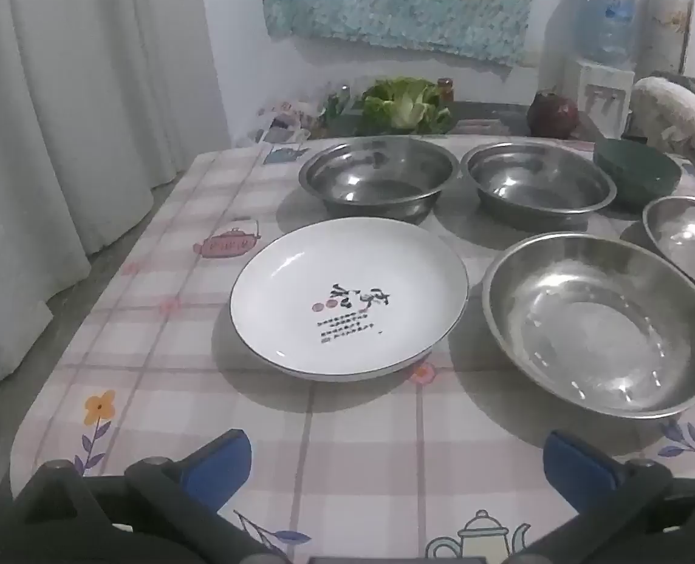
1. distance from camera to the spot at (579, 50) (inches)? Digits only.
65.8
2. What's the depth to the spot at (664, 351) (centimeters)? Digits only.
29.5
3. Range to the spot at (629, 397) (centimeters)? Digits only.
27.2
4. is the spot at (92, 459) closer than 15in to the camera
Yep
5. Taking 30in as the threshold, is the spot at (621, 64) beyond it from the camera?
Yep
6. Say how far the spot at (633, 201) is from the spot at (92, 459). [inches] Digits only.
23.1
